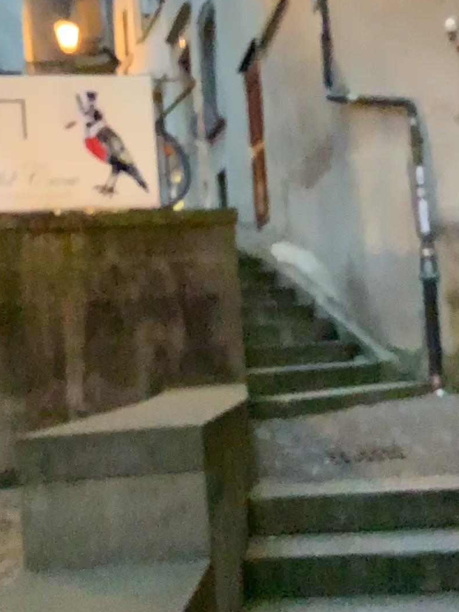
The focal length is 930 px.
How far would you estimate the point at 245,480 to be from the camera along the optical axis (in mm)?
3478

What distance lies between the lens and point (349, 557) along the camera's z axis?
3.23 meters

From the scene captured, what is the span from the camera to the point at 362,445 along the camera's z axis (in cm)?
461

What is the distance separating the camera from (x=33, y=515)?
2.42 meters

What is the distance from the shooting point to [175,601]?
195cm

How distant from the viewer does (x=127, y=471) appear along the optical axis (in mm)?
2415

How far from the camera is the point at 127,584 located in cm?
215

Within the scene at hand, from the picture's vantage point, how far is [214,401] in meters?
3.31
